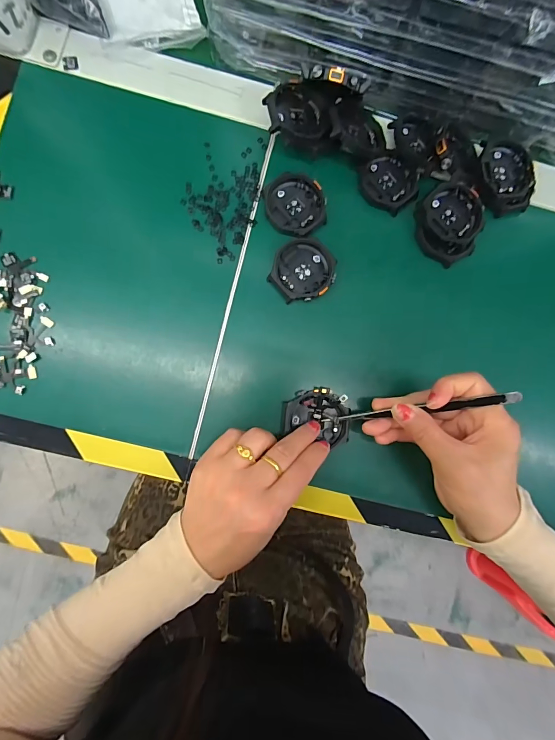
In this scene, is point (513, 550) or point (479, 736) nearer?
point (513, 550)

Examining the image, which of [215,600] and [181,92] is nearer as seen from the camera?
[181,92]

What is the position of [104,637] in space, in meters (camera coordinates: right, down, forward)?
(-0.120, 0.186, 0.251)

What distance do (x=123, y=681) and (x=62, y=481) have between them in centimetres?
83.7

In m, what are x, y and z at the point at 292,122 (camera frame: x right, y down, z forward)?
(0.012, -0.197, 0.288)

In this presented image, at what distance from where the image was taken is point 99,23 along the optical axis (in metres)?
0.296

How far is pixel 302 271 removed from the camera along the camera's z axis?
0.300 m

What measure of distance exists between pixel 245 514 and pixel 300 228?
8.73 inches

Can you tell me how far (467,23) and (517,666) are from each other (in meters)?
1.477

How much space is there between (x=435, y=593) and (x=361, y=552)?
24.3 cm

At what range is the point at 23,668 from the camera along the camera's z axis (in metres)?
0.246

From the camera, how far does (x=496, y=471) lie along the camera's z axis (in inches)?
9.26

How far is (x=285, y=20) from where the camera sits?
0.276 meters

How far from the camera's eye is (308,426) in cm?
27.8

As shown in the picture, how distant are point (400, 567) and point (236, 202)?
109.1cm

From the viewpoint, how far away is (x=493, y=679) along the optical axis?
1.067 metres

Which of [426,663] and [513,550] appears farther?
[426,663]

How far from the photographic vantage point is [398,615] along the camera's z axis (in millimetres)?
1048

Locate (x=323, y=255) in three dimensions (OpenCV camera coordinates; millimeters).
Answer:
(38, -94, 297)

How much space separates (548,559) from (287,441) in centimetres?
19.3

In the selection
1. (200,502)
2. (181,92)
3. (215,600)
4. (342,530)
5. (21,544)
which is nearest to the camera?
(200,502)

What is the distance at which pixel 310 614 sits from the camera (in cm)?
36.4

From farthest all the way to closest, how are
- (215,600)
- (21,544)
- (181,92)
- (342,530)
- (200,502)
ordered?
1. (21,544)
2. (342,530)
3. (215,600)
4. (181,92)
5. (200,502)
